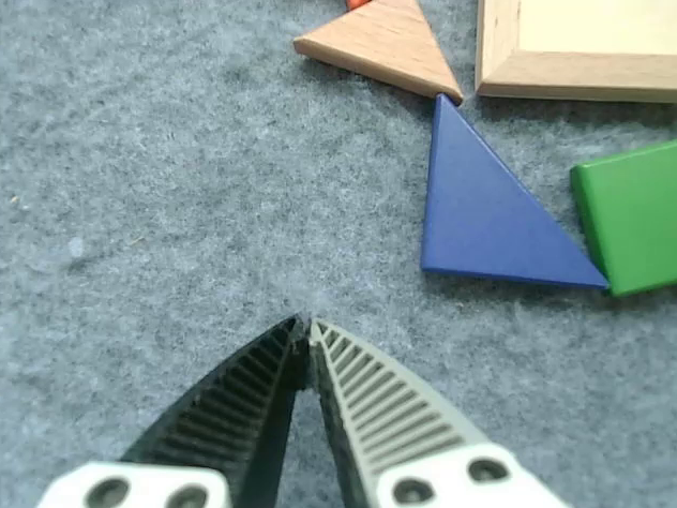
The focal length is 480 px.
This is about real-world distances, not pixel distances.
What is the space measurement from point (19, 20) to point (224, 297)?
10.4cm

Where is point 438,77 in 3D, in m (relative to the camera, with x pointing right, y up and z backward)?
(0.026, 0.046, -0.126)

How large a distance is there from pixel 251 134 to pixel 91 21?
5.9 centimetres

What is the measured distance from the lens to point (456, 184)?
0.123 metres

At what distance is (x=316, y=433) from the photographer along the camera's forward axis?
13.0 centimetres

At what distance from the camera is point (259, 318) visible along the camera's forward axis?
0.134 metres

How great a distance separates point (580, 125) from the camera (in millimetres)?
133

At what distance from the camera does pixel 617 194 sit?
12.2 cm

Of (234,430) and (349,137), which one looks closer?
(234,430)

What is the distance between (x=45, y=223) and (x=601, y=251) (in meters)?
0.151

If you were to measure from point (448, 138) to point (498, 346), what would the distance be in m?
0.057

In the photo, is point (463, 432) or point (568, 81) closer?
point (463, 432)

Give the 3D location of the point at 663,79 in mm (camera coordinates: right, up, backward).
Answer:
(82, 44, -123)

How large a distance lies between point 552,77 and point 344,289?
0.253 ft

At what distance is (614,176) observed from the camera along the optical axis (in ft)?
0.401

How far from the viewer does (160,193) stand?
0.452 feet

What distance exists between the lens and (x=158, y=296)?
136 mm

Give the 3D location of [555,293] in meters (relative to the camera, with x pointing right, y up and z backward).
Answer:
(0.058, -0.010, -0.130)

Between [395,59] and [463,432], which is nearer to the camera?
[463,432]

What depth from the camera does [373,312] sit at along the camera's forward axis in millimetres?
132

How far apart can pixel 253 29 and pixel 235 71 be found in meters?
0.013
